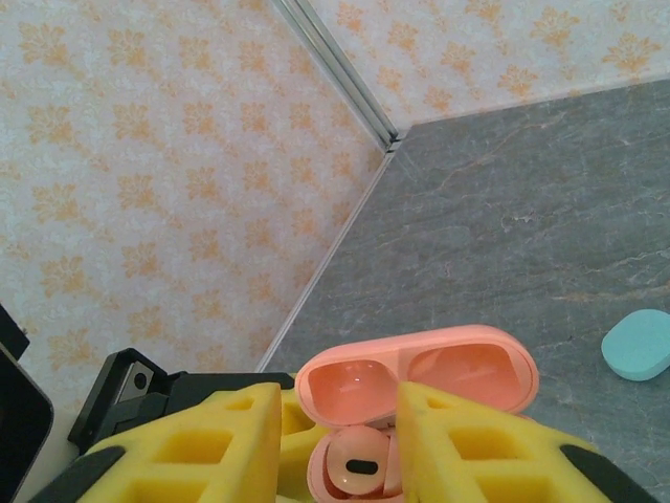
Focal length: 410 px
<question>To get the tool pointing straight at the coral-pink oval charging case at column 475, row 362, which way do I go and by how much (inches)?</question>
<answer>right: 1.3 in; up: 0.3 in</answer>
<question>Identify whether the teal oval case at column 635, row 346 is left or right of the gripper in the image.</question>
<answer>right</answer>
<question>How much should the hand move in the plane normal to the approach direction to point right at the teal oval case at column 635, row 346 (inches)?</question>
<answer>right: 9.1 in; down: 5.3 in</answer>
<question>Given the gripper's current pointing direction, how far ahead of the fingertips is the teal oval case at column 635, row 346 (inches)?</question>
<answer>approx. 7.2 in</answer>
